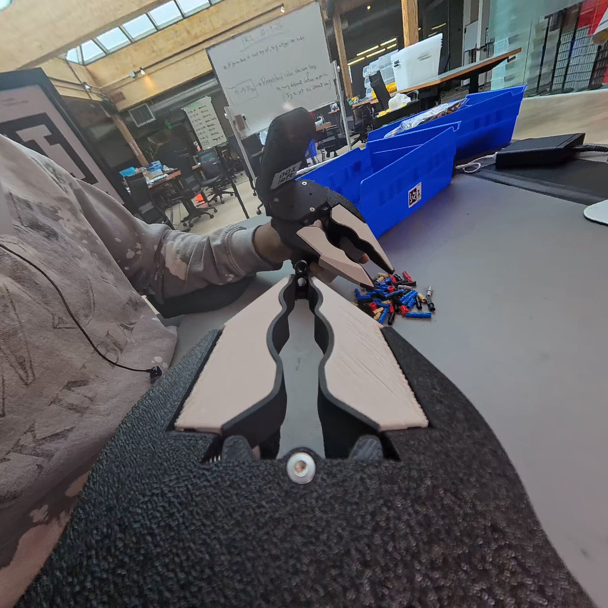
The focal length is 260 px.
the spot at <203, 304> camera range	413 millimeters
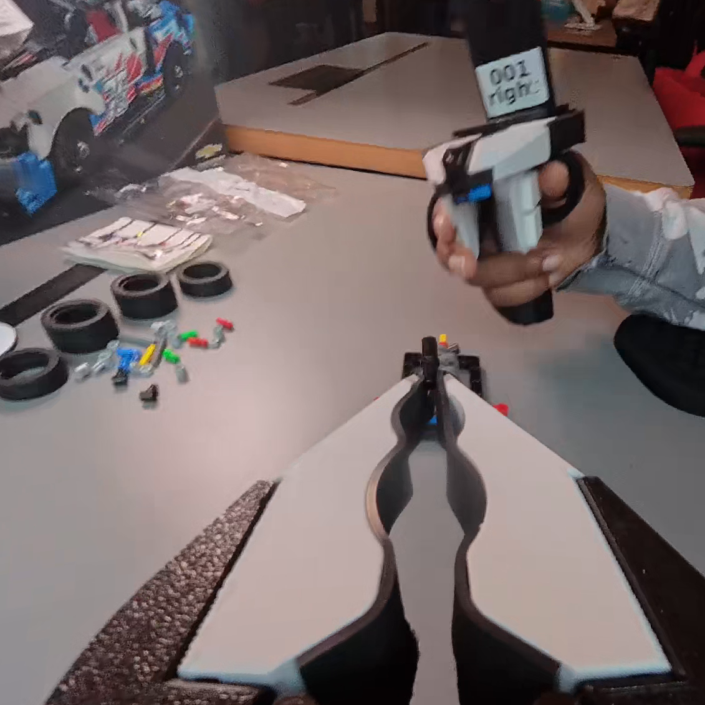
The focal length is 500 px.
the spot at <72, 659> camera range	218 millimeters
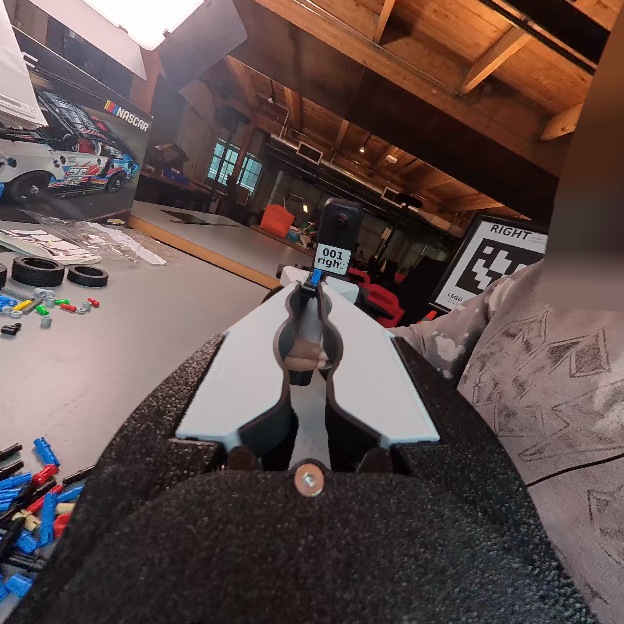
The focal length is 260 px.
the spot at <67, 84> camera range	410 millimeters
